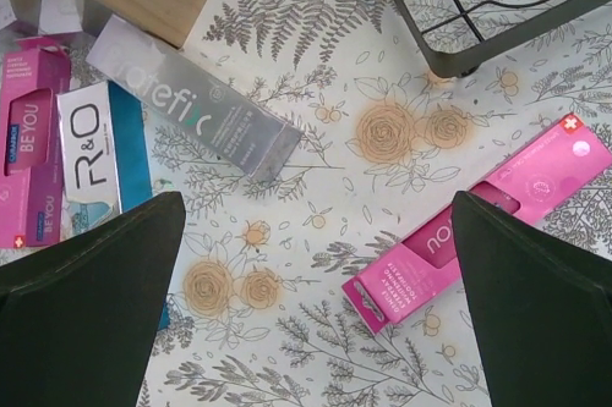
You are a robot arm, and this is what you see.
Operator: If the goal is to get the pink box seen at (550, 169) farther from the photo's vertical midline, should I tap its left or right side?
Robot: left
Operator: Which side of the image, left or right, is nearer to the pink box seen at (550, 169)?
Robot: right
